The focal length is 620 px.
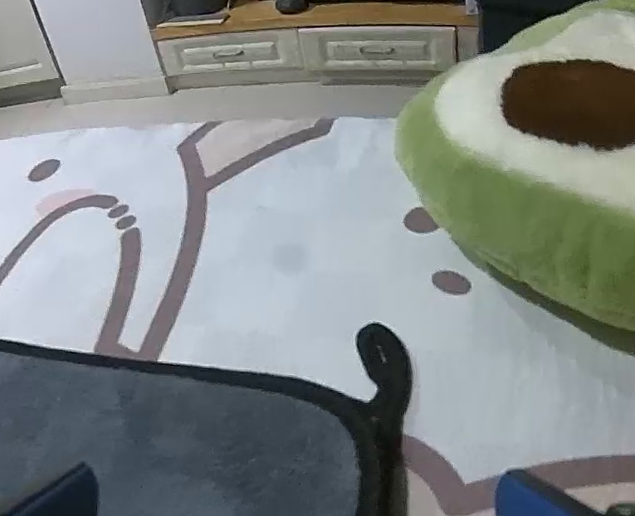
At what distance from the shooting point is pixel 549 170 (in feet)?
0.679

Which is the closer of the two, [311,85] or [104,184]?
[104,184]

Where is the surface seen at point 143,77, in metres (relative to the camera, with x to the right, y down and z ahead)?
(-0.606, -0.649, 2.064)

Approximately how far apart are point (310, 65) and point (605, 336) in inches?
71.09

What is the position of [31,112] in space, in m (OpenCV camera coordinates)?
(-1.112, -0.598, 2.202)

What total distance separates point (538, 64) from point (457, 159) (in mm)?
61

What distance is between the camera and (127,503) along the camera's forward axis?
203mm

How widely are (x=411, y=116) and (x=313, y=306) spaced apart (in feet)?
0.312

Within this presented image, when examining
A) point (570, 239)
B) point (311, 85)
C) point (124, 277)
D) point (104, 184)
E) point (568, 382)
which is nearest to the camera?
point (570, 239)

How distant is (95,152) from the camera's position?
15.69 inches

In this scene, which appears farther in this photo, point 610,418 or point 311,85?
point 311,85

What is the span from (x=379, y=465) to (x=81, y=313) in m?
0.170

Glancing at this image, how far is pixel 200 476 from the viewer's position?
209mm

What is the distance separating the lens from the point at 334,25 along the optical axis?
1790 millimetres

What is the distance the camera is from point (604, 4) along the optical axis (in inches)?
11.35

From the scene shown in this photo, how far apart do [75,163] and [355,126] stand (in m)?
0.188

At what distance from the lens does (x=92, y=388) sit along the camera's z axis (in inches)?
9.68

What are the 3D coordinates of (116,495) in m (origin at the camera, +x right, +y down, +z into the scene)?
(-0.074, 0.086, 0.206)

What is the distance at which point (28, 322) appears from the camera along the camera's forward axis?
0.953 ft

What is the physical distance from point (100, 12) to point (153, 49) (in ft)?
0.768

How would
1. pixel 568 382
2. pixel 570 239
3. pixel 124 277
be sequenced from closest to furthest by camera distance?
pixel 570 239
pixel 568 382
pixel 124 277

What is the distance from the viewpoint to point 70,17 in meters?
1.936

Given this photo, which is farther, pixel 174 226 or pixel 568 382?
pixel 174 226
